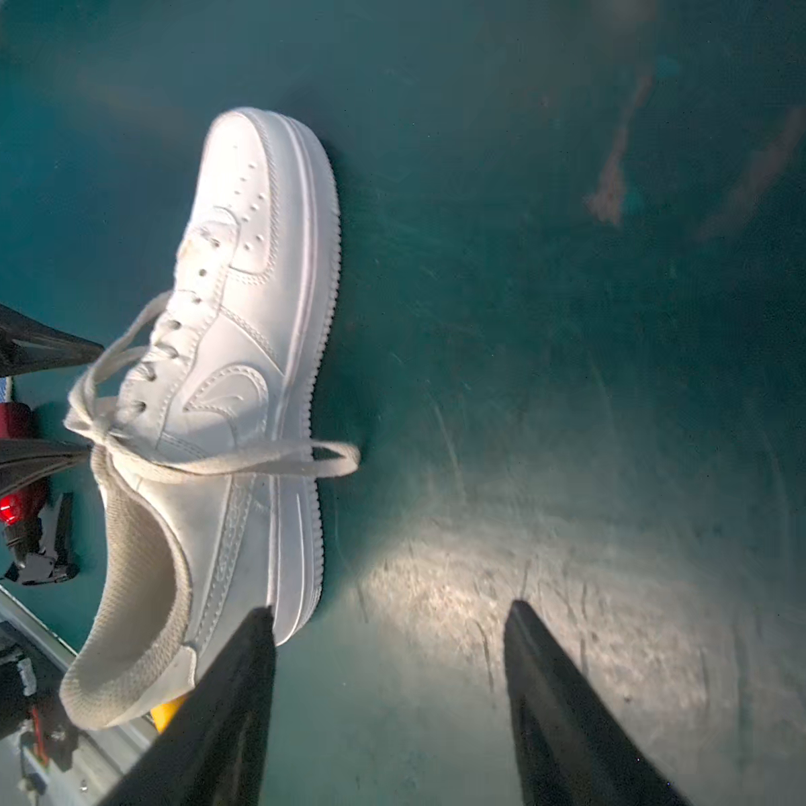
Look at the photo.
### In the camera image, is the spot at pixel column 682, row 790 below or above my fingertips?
below

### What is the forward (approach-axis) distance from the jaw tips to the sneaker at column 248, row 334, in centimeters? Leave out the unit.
13.7

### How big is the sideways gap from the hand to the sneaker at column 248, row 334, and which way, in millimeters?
left 60

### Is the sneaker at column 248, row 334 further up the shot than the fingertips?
yes

